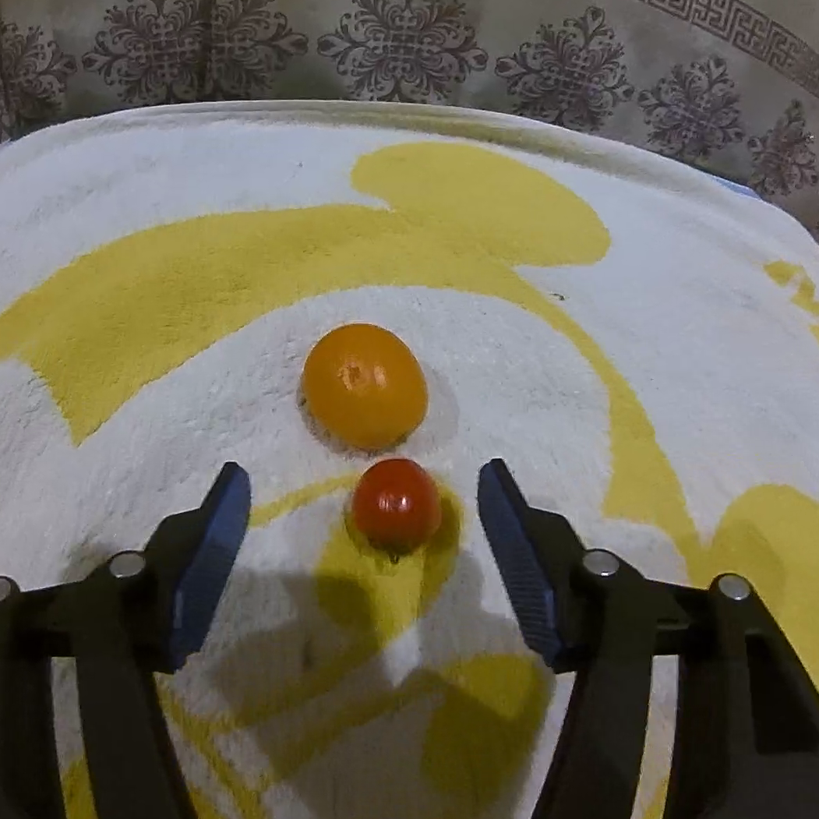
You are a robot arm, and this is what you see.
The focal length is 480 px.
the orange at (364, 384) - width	0.038 metres
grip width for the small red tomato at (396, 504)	0.026 metres
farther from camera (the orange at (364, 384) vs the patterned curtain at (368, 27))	the patterned curtain
